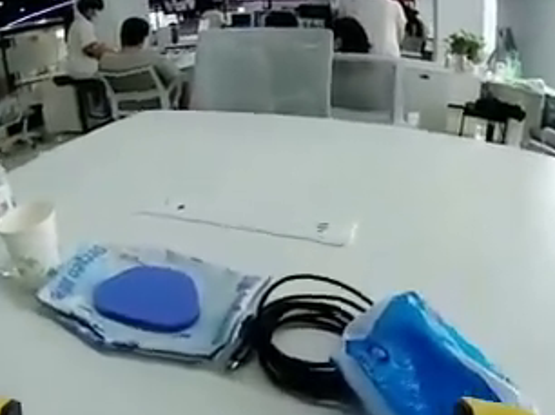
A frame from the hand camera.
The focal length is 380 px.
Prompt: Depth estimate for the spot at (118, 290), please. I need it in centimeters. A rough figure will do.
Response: Around 35 cm

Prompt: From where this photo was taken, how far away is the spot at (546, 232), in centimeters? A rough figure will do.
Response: Around 50 cm

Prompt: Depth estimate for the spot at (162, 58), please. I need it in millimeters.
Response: Around 2801 mm

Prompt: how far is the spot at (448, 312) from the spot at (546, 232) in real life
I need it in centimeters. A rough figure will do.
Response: Around 30 cm

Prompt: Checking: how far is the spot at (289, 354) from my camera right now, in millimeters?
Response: Around 306 mm

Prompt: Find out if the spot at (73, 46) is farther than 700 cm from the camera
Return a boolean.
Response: False

